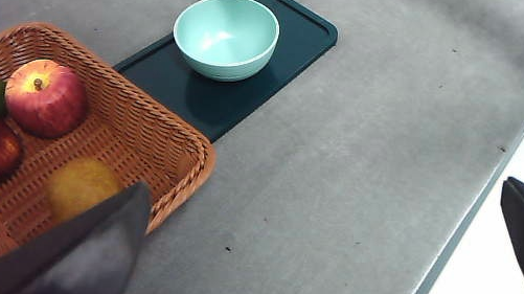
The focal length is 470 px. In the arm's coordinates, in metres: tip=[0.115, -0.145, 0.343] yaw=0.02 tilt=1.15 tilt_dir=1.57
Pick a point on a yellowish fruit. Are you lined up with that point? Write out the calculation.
Yellowish fruit: pixel (81, 186)
Spot straight below the gripper: below the picture
Offset right in the picture ~ -0.202 m
Offset up in the picture ~ 0.160 m
Picture right, in the arm's axes = (cos(yaw), sin(yaw)) = (cos(0.02), sin(0.02)) = (1.000, 0.020)
Picture up, in the arm's axes = (-sin(yaw), cos(yaw)) = (-0.020, 1.000)
Move = offset right * picture right + offset up * picture up = -0.202 * (1.000, 0.020) + 0.160 * (-0.020, 1.000) = (-0.205, 0.156) m
Goal = tip + move = (0.115, -0.145) + (-0.205, 0.156) = (-0.090, 0.011) m
Distance to move = sqrt((-0.205)**2 + 0.156**2) = 0.258 m
Lined up (within 0.02 m)? 0.258 >= 0.02, so no
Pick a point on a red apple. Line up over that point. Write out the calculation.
Red apple: pixel (44, 95)
Spot straight below the gripper: below the picture
Offset right in the picture ~ -0.260 m
Offset up in the picture ~ 0.244 m
Picture right, in the arm's axes = (cos(yaw), sin(yaw)) = (cos(0.02), sin(0.02)) = (1.000, 0.020)
Picture up, in the arm's axes = (-sin(yaw), cos(yaw)) = (-0.020, 1.000)
Move = offset right * picture right + offset up * picture up = -0.260 * (1.000, 0.020) + 0.244 * (-0.020, 1.000) = (-0.265, 0.239) m
Goal = tip + move = (0.115, -0.145) + (-0.265, 0.239) = (-0.150, 0.094) m
Distance to move = sqrt((-0.265)**2 + 0.239**2) = 0.357 m
Lined up before the move (within 0.02 m)? 0.357 >= 0.02, so no
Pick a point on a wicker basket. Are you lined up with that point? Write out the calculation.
Wicker basket: pixel (143, 131)
Spot straight below the gripper: below the picture
Offset right in the picture ~ -0.174 m
Offset up in the picture ~ 0.237 m
Picture right, in the arm's axes = (cos(yaw), sin(yaw)) = (cos(0.02), sin(0.02)) = (1.000, 0.020)
Picture up, in the arm's axes = (-sin(yaw), cos(yaw)) = (-0.020, 1.000)
Move = offset right * picture right + offset up * picture up = -0.174 * (1.000, 0.020) + 0.237 * (-0.020, 1.000) = (-0.179, 0.234) m
Goal = tip + move = (0.115, -0.145) + (-0.179, 0.234) = (-0.064, 0.089) m
Distance to move = sqrt((-0.179)**2 + 0.234**2) = 0.295 m
Lined up (within 0.02 m)? 0.295 >= 0.02, so no
